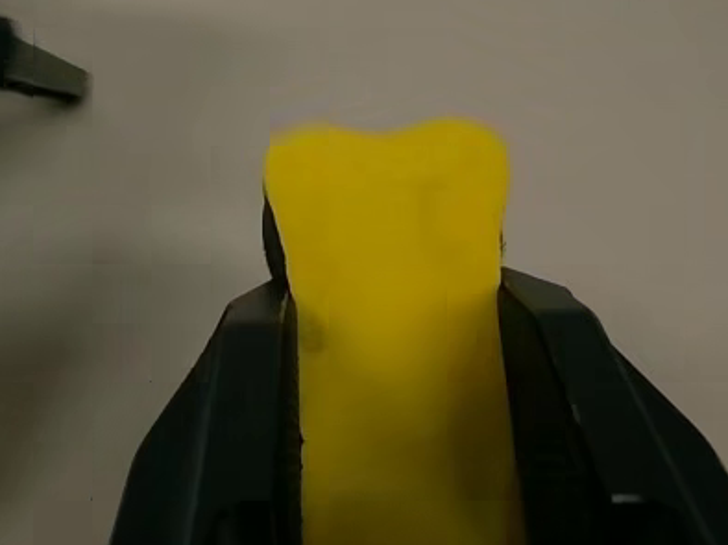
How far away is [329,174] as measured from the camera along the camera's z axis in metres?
0.097

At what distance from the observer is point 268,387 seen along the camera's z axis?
7.0 cm

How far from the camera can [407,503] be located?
0.081m

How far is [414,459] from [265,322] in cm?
2.3

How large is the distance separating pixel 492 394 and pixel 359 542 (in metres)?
0.022

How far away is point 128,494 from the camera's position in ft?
0.210

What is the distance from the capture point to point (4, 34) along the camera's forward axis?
157 millimetres

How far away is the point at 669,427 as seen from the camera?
6.9 centimetres

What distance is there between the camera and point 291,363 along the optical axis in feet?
0.267

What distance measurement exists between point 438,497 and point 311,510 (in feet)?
0.046

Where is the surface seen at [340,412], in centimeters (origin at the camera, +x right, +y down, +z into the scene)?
(-0.3, 1.6, 8.5)

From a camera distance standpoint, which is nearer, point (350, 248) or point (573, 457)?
point (573, 457)

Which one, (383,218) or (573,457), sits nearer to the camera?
(573,457)

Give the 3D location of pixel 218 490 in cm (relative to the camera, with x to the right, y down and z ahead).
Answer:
(-1.2, 1.9, 6.2)

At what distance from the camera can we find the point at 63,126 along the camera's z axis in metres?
0.219

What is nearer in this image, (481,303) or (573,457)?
(573,457)

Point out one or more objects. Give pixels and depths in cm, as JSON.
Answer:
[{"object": "eraser", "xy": [394, 403], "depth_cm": 8.5}]
